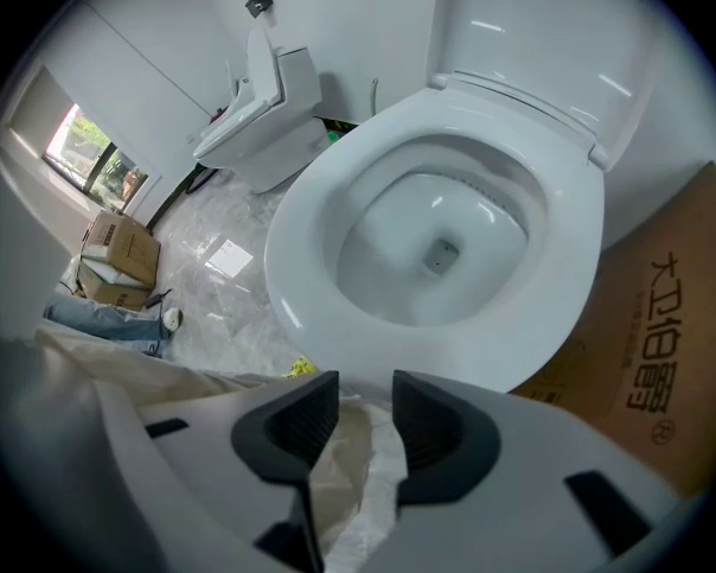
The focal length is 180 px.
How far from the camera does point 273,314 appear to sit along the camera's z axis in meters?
0.645

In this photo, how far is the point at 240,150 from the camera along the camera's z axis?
62.9 cm

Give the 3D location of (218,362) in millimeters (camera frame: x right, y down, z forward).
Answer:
(-603, 329, 633)

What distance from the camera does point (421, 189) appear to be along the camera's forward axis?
1.023 feet

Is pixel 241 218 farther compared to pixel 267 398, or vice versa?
pixel 241 218

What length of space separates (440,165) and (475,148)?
0.243ft

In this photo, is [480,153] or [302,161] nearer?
[480,153]

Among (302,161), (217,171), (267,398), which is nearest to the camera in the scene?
(267,398)

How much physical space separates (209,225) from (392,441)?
1497 mm

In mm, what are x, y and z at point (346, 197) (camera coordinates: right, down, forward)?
(-16, -120, 226)

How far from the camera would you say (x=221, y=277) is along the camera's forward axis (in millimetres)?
783

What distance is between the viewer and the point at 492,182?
24.0 cm

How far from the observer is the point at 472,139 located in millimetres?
199

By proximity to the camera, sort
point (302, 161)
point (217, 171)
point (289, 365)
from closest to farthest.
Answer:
point (289, 365)
point (302, 161)
point (217, 171)

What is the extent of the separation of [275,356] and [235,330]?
243 mm

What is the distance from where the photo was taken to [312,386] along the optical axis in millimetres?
86

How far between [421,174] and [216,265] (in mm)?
1035

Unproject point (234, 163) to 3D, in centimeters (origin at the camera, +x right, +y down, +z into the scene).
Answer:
(-61.7, -60.3, 67.6)

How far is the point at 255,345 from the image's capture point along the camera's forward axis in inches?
24.42

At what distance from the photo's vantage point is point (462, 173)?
0.271 meters

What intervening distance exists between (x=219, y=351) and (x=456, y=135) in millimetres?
1022

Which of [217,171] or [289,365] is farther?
[217,171]

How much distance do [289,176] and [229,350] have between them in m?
0.962
